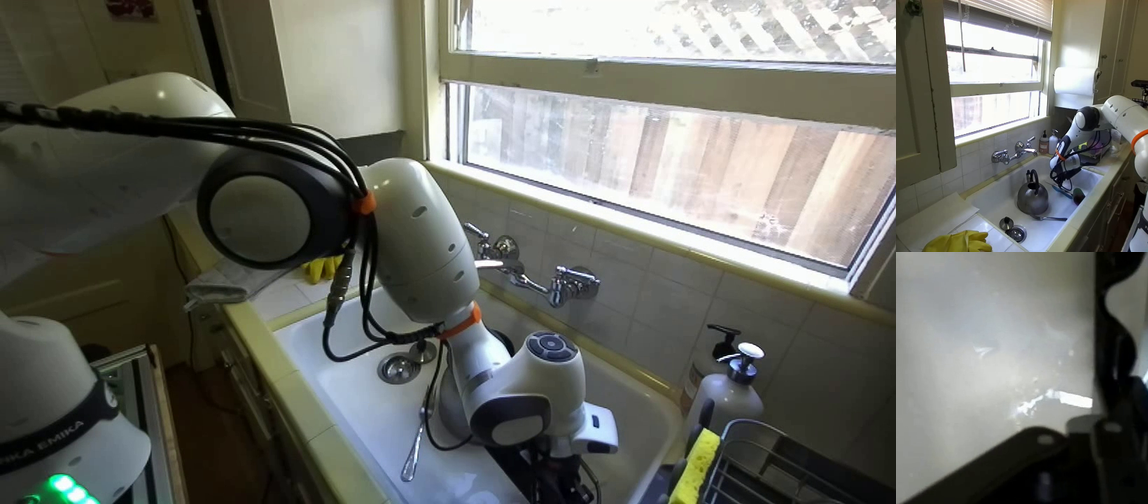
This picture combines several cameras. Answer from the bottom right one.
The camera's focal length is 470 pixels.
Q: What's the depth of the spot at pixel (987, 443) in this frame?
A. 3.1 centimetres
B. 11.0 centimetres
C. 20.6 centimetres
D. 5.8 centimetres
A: C
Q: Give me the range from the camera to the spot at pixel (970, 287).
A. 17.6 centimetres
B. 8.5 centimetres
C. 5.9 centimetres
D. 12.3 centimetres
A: A
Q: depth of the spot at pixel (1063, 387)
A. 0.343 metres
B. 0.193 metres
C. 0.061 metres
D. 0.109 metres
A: B
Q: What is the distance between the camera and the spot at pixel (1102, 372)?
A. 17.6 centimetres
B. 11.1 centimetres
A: A
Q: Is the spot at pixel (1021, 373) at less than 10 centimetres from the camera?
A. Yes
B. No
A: B
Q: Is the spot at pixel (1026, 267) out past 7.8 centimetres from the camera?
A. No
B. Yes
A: B
